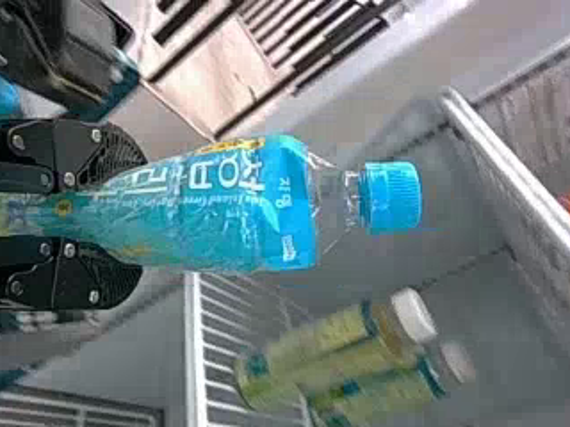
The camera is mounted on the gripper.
true distance the spot at pixel (193, 372) to the spot at pixel (382, 276) - 31.6cm.
nearer to lens (the spot at pixel (447, 221) / the spot at pixel (193, 372)) - The spot at pixel (193, 372).
estimated depth of the spot at pixel (196, 303) - 36.3cm.
the spot at pixel (382, 276) depth value - 54.8cm.
the spot at pixel (560, 73) range from camera - 33.8cm.
distance camera to the spot at pixel (565, 305) - 37.9cm.
